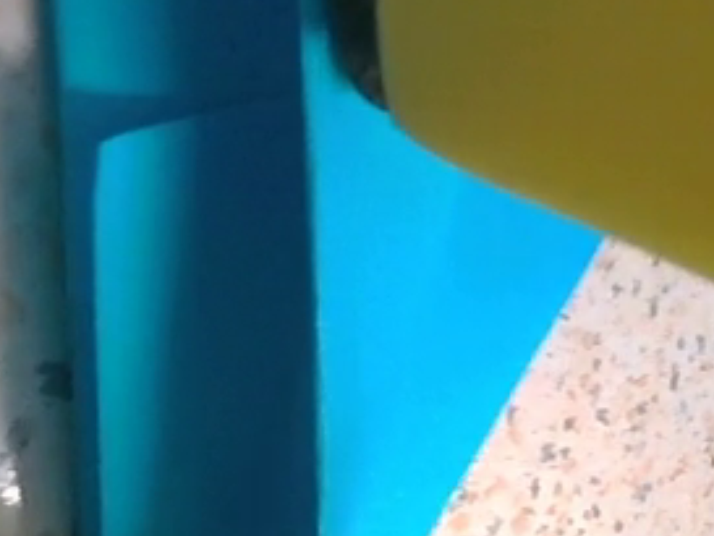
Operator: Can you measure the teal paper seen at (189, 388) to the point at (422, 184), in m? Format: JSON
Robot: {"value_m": 0.030}
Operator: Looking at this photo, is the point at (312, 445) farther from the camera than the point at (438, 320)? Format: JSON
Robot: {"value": false}
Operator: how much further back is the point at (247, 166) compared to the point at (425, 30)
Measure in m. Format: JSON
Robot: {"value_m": 0.028}
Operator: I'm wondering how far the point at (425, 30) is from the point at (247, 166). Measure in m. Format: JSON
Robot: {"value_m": 0.031}
